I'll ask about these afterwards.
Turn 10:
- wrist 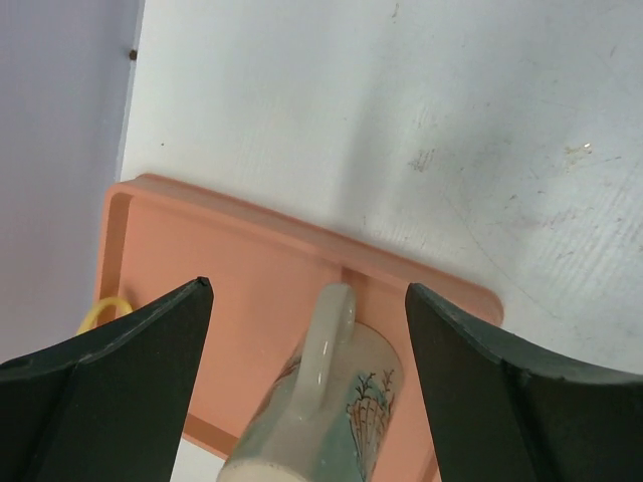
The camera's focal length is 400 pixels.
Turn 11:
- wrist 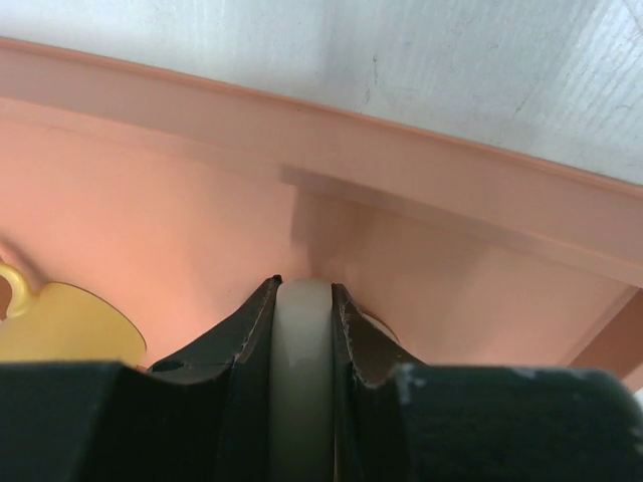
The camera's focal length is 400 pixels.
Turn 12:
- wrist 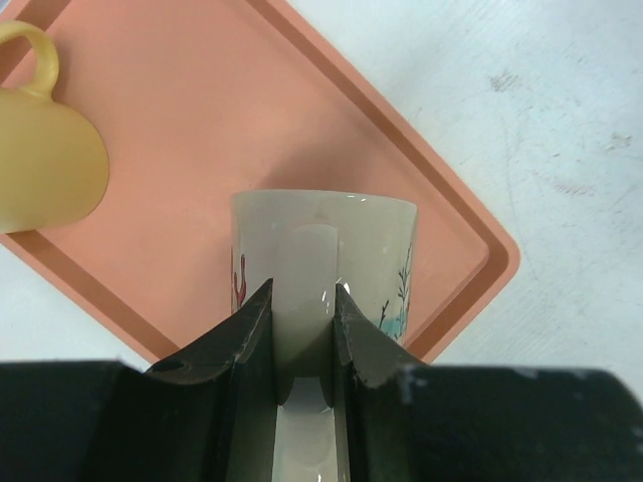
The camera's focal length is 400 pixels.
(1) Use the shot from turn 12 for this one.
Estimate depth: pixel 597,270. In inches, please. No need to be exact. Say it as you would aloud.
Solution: twelve inches
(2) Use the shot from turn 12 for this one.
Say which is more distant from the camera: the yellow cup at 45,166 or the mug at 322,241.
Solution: the yellow cup
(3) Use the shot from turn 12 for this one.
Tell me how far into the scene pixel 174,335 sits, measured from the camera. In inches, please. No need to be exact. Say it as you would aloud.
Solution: eleven inches
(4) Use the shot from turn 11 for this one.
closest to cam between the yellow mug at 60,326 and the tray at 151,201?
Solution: the tray
